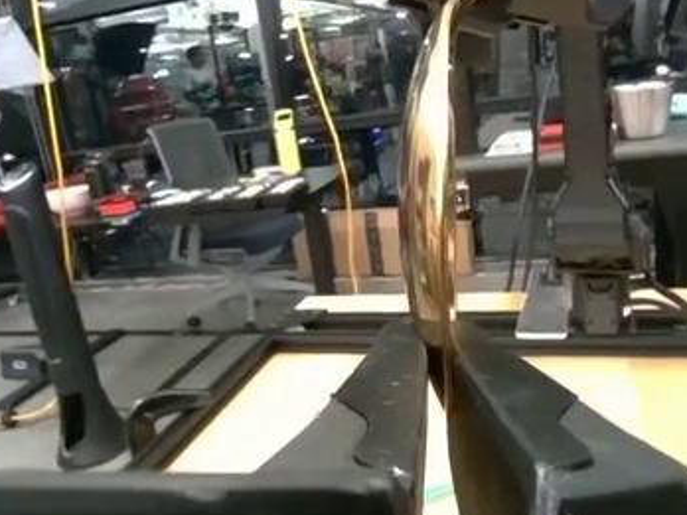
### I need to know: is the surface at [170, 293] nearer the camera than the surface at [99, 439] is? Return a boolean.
false

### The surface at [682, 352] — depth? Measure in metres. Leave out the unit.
0.60

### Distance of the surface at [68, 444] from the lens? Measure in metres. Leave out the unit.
2.30

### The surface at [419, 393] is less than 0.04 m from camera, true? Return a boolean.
false

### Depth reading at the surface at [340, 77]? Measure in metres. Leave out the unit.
3.67

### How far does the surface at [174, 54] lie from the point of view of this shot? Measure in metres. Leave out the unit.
3.85

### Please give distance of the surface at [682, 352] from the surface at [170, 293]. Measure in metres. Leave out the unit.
3.68

